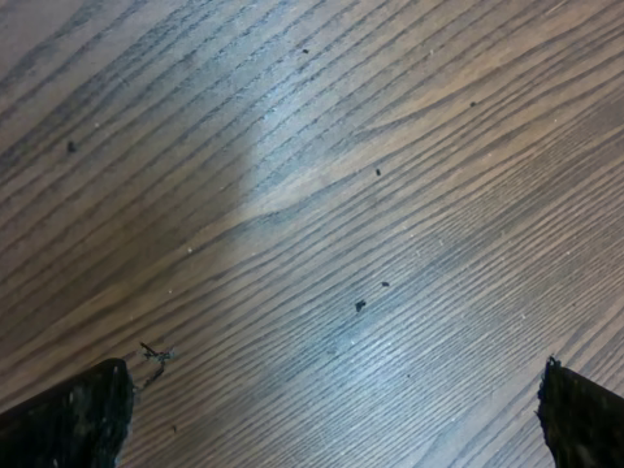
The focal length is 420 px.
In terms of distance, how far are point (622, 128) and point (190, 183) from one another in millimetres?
222

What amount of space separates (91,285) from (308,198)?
3.74 inches

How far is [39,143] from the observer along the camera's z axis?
16.2cm

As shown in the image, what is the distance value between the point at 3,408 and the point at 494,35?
265 mm

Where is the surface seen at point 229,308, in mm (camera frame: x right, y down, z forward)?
(-36, 33, 189)

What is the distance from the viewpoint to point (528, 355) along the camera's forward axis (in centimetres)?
23.1

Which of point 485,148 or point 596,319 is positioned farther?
point 596,319

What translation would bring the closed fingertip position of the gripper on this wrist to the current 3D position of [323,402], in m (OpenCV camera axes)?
(0.000, 0.050, 0.114)

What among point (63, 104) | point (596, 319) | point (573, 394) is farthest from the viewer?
point (596, 319)

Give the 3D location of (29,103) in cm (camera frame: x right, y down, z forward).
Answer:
(-10.2, -4.7, 15.9)

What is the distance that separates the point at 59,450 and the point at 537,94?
224 mm

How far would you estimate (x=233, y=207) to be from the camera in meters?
0.181

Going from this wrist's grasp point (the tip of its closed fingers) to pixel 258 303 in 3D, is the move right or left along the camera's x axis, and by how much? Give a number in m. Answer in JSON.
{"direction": "left", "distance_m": 0.030}

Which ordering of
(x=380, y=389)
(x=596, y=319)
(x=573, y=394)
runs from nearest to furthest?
(x=573, y=394) < (x=380, y=389) < (x=596, y=319)

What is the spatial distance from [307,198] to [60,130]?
97 millimetres

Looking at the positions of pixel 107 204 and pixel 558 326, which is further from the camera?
pixel 558 326

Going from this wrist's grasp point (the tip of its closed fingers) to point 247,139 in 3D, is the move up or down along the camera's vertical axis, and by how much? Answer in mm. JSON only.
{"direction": "up", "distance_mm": 73}

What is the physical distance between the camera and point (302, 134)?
18.0 centimetres

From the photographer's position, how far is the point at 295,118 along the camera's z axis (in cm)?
17.9

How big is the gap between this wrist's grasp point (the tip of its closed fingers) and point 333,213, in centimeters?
10.5

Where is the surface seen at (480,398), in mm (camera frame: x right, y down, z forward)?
(95, 92, 230)

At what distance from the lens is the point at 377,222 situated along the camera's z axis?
0.641 feet

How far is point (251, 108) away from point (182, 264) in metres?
0.071

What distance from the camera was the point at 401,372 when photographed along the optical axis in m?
0.215

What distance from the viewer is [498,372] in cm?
22.9

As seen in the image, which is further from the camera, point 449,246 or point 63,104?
point 449,246

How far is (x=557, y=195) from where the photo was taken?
0.699 ft
